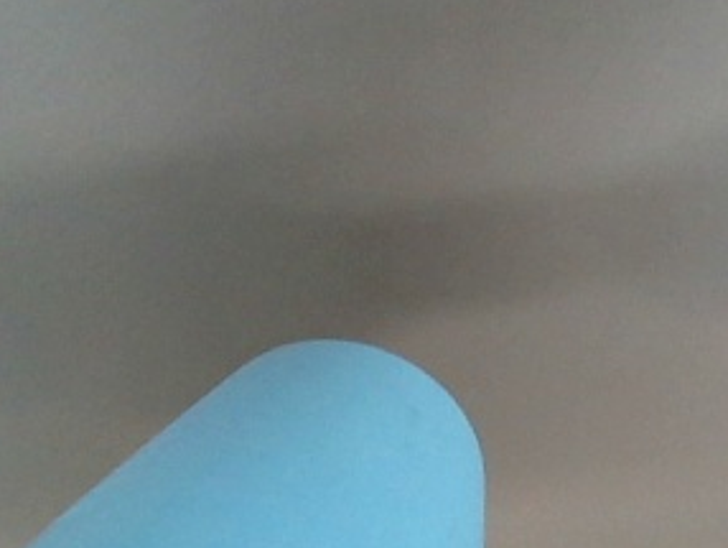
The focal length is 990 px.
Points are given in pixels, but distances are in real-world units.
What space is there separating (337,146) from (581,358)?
0.099m

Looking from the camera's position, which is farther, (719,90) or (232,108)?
(232,108)

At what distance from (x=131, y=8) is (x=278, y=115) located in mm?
47

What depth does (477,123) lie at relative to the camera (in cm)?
27.0

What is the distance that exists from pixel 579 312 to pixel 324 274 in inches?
3.06

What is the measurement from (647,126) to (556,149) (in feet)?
0.085

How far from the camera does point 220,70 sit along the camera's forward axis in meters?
0.278

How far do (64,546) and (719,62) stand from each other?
0.196 m

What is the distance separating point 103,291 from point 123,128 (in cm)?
5.7

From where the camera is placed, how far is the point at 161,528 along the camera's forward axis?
0.131 m

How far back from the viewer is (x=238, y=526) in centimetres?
13.1

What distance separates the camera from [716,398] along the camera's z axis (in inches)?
11.80

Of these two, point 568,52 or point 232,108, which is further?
point 232,108

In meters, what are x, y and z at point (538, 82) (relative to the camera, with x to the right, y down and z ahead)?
(0.047, -0.051, 0.261)

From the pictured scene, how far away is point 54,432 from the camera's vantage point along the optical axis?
0.355m

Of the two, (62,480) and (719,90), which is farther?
(62,480)

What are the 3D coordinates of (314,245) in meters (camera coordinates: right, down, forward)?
(-0.014, -0.008, 0.299)

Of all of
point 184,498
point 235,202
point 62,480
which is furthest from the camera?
point 62,480

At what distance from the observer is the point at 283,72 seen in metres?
0.274

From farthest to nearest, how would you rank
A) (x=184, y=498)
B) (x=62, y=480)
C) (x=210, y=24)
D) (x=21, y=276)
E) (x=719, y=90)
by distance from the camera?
(x=62, y=480) > (x=21, y=276) > (x=210, y=24) > (x=719, y=90) > (x=184, y=498)

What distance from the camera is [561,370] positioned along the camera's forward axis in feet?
0.999

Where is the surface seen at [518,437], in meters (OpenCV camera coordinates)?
(0.051, 0.054, 0.321)

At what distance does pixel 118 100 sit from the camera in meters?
0.288
